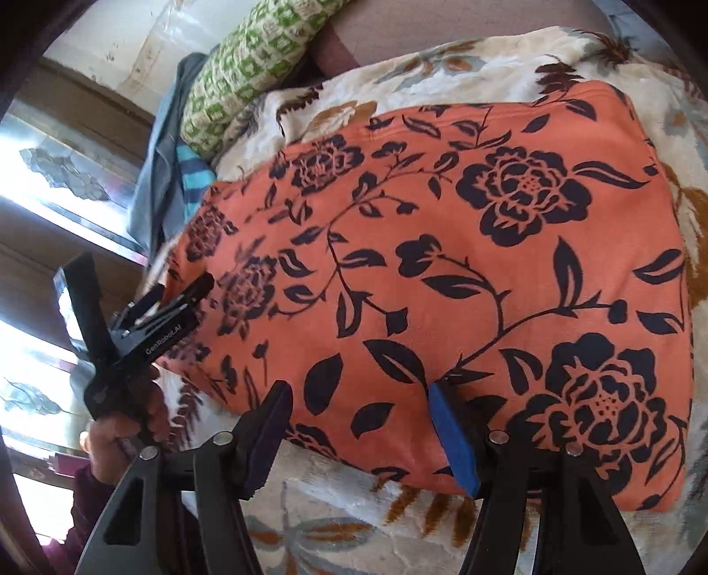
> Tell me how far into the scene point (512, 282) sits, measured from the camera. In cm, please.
about 10.9 cm
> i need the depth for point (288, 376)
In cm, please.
about 14.2 cm
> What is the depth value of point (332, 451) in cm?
about 12.5 cm
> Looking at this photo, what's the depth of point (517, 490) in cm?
about 5.2 cm
